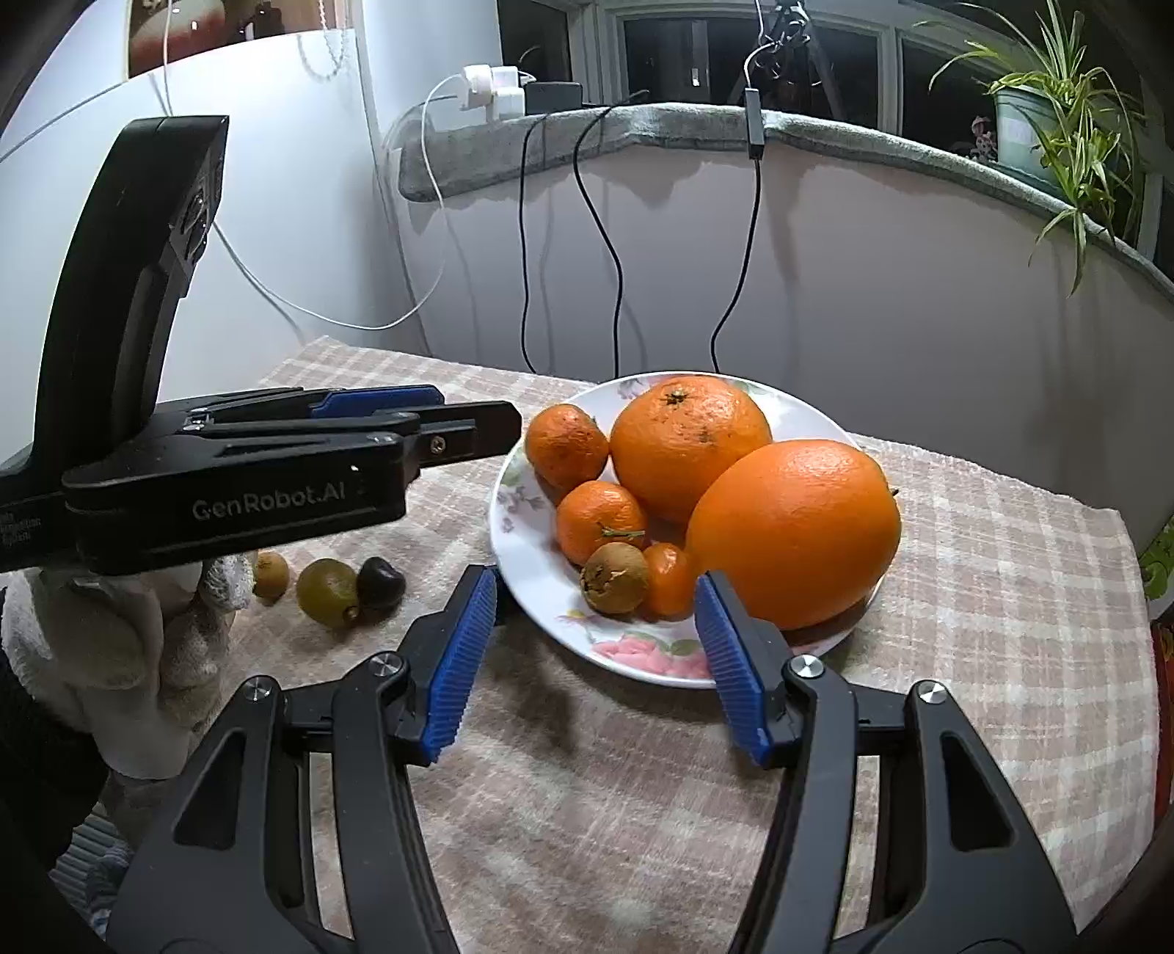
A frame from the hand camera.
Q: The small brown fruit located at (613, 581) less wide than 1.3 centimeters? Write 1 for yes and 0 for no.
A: 0
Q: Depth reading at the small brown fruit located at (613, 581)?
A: 15.2 centimeters
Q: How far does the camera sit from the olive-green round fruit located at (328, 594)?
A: 17.1 centimeters
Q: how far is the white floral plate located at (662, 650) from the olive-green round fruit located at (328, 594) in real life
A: 14.4 centimeters
